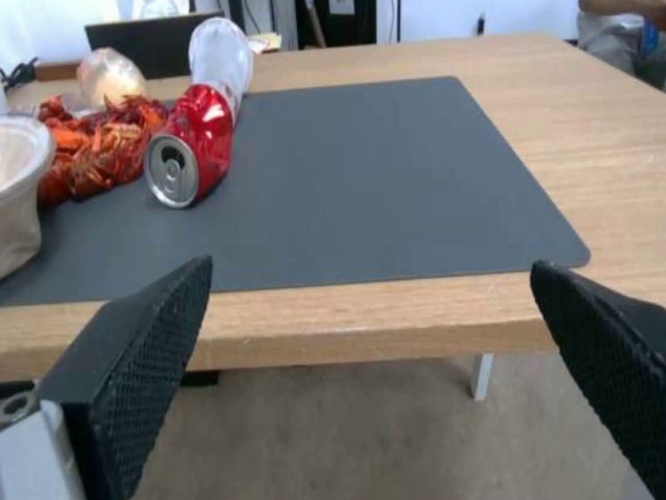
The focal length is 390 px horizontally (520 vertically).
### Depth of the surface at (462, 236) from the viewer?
30.1 cm.

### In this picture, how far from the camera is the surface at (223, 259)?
30.8 cm.

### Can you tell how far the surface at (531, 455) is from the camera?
96.8 cm.

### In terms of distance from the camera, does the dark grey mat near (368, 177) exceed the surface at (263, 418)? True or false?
False.

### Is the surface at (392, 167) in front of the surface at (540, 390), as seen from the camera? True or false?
True.

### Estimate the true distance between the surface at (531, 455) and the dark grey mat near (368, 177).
86.6 cm.

